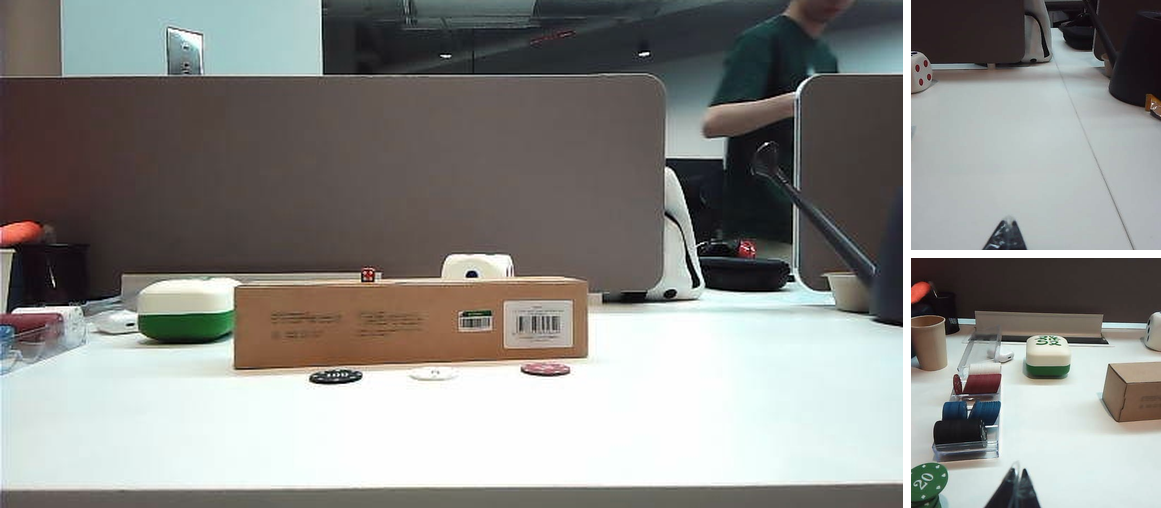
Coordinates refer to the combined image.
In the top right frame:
Prompt: what is distance of the surface at (x=955, y=171) to the camera
(A) 17.7cm
(B) 69.0cm
(C) 35.0cm
Response: (C)

Prompt: what is distance of the surface at (x=1155, y=33) to the camera
(A) 27.9cm
(B) 47.8cm
(C) 81.8cm
Response: (B)

Prompt: what is distance of the surface at (x=1092, y=215) to the camera
(A) 53.9cm
(B) 28.6cm
(C) 15.1cm
Response: (B)

Prompt: what is distance of the surface at (x=1032, y=243) to the camera
(A) 16.6cm
(B) 25.5cm
(C) 10.9cm
Response: (B)

Prompt: what is distance of the surface at (x=1113, y=65) to the camera
(A) 172.4cm
(B) 86.9cm
(C) 122.4cm
(D) 61.7cm
Response: (D)

